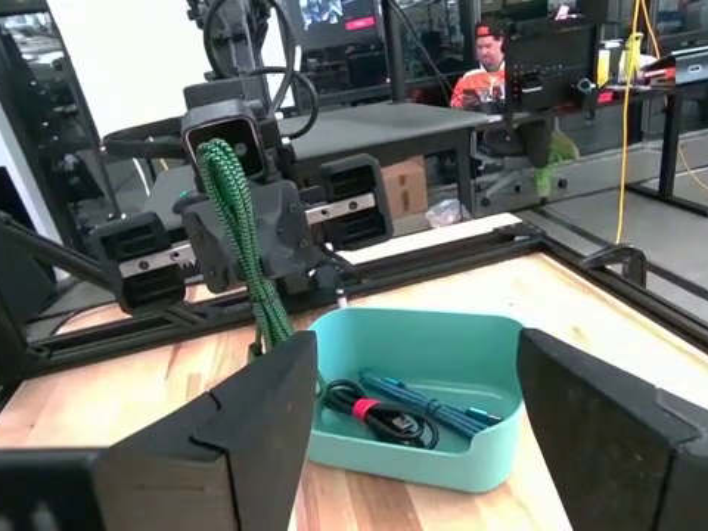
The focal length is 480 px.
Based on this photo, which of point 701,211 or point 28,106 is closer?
point 701,211

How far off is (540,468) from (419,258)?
1.320ft

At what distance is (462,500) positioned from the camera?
1.146 feet

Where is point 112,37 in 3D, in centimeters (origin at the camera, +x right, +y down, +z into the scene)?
(-127.7, -121.0, 258.6)

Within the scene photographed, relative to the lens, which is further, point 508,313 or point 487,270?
point 487,270

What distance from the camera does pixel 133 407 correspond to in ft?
1.718

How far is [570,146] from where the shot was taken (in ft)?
10.348

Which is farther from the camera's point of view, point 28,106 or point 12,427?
point 28,106

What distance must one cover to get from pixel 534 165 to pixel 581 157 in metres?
0.802

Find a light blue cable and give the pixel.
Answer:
(435,409)

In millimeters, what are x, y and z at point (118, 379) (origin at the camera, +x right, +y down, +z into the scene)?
(-276, 135, 576)

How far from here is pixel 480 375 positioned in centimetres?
45.0

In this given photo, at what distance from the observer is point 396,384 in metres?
0.461

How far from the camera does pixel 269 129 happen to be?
1.058ft

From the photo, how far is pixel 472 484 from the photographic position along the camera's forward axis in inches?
13.60

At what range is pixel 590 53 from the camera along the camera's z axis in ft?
7.090

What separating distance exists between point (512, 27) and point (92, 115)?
2.243 m

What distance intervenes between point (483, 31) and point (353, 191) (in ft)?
10.218
